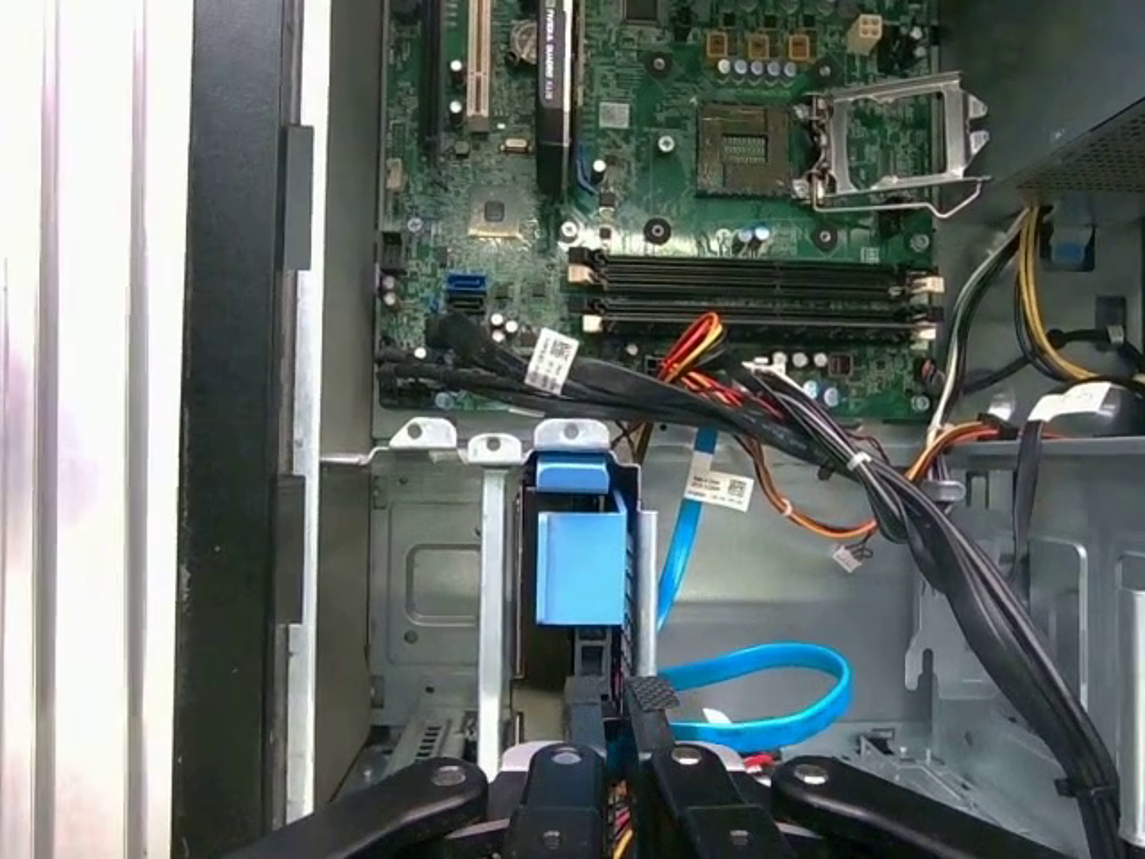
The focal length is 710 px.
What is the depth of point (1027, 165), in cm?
26.7
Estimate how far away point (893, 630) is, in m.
0.328
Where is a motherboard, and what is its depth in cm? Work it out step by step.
Position in the image: (598, 165)
Edge pixels: (381, 209), (929, 209)
Span in the image = 929 - 381 = 548 px
Physical span: about 24.1 cm
Distance from the camera = focal length * physical span / span in the image = 710 * 24.1 / 548 = 31.2 cm
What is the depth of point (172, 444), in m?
0.317
